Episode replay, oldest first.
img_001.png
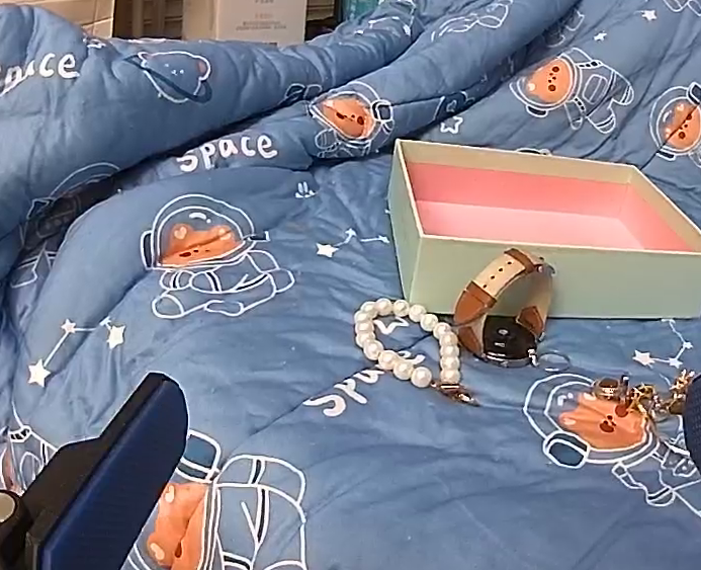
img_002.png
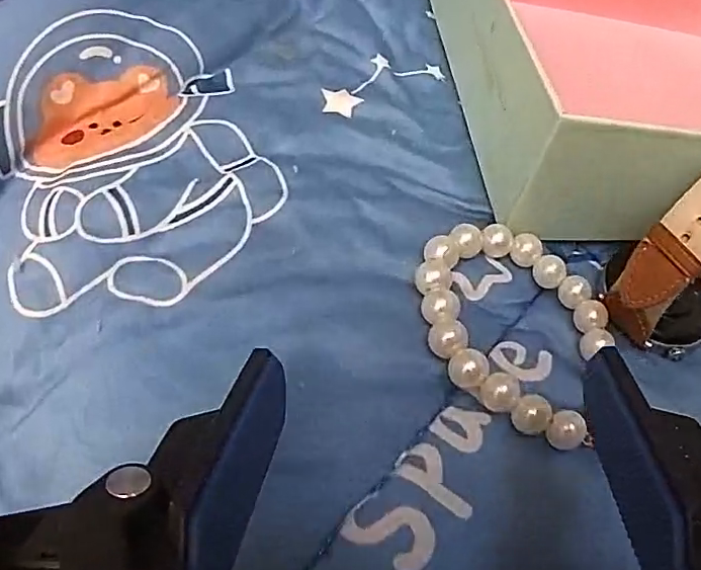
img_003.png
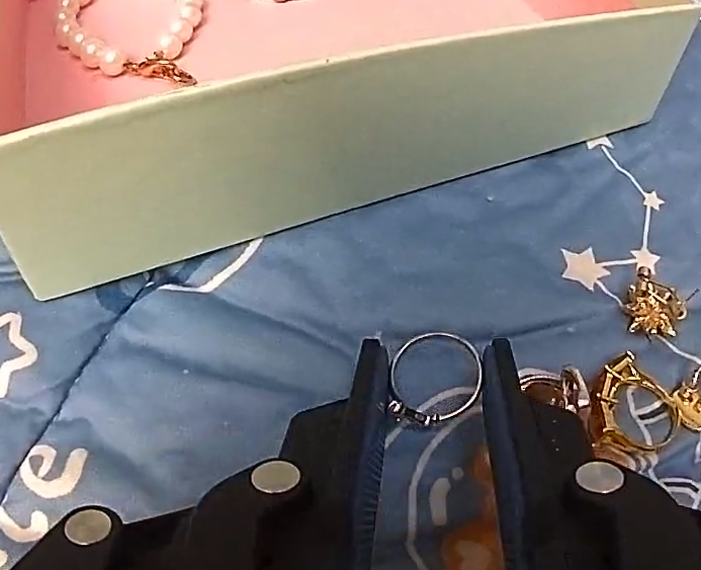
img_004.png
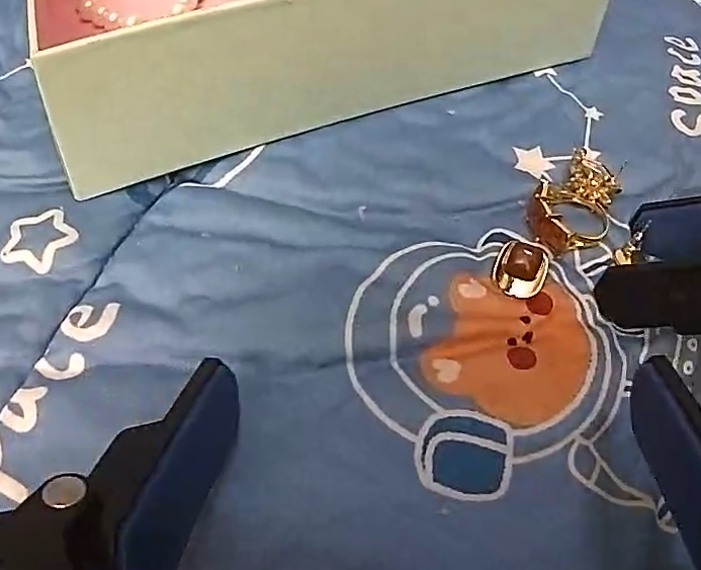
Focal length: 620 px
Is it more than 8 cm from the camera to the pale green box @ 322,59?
yes

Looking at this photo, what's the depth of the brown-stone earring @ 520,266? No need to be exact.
about 16 cm

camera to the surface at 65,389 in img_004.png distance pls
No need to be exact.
about 13 cm

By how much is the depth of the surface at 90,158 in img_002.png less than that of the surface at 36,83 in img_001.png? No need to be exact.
17 cm

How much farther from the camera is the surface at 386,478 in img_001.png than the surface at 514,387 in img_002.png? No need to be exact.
9 cm

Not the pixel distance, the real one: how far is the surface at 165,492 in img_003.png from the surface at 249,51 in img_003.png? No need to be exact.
about 14 cm

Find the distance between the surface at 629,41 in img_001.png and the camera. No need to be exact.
about 51 cm

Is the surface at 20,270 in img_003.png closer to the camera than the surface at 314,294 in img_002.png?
yes

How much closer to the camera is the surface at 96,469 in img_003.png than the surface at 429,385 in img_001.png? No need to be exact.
17 cm

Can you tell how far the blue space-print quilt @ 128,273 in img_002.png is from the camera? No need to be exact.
about 15 cm

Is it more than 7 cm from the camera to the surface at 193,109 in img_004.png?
yes

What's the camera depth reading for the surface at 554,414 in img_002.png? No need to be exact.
about 14 cm

